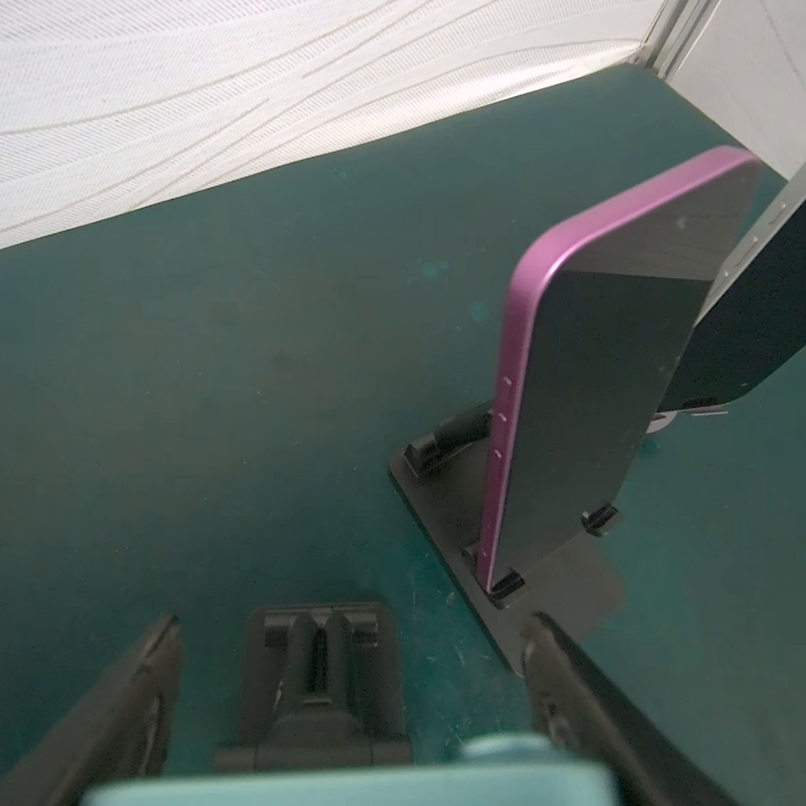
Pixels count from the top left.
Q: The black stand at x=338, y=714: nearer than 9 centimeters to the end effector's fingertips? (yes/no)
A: Yes
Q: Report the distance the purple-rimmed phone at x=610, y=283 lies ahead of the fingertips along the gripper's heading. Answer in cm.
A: That'd be 3.4 centimeters.
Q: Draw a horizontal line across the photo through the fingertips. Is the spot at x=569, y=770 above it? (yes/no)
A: No.
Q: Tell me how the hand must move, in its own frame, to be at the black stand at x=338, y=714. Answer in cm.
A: You'd move 0.2 centimeters to the left, 3.9 centimeters down and 0.9 centimeters forward.
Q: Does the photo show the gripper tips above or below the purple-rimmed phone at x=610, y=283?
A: In the photo, the gripper tips are below the purple-rimmed phone at x=610, y=283.
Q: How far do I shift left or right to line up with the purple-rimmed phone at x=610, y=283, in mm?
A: It comes to 57 millimeters to the right.
